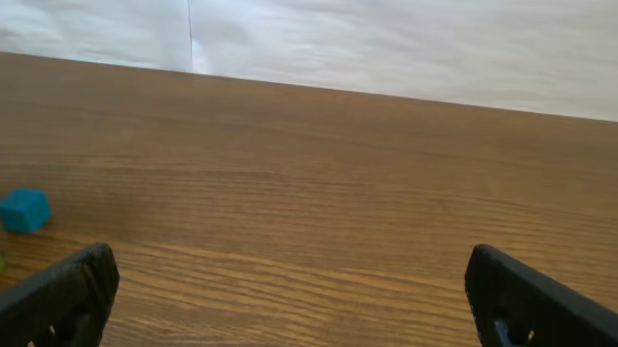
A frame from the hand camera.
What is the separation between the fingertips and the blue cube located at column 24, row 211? 0.31m
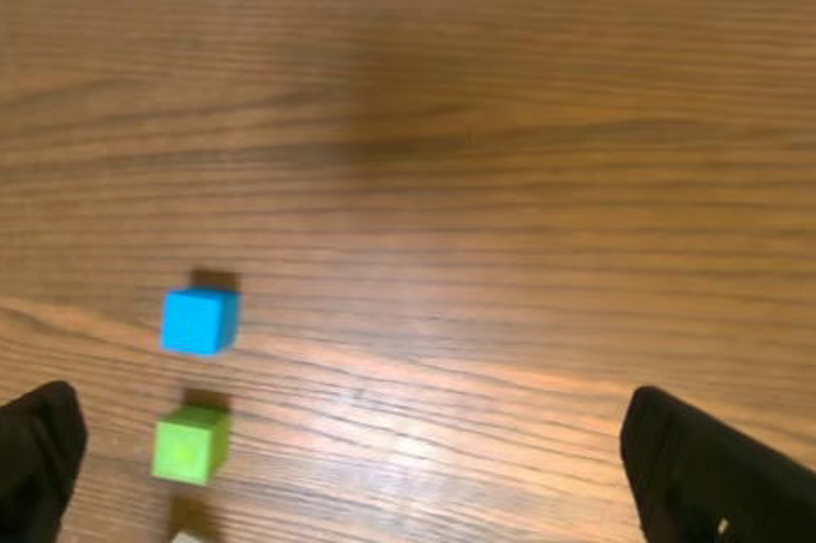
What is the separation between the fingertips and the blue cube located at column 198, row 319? 0.17m
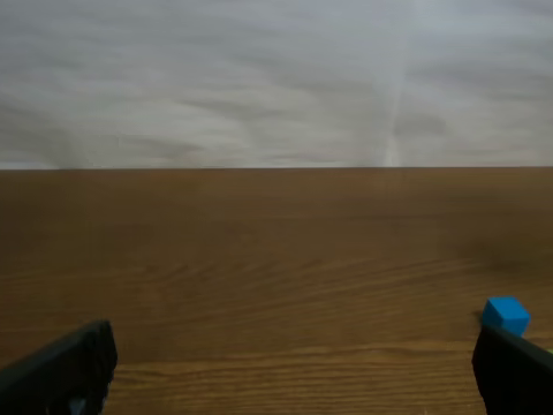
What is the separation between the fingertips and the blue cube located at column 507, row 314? 0.30m
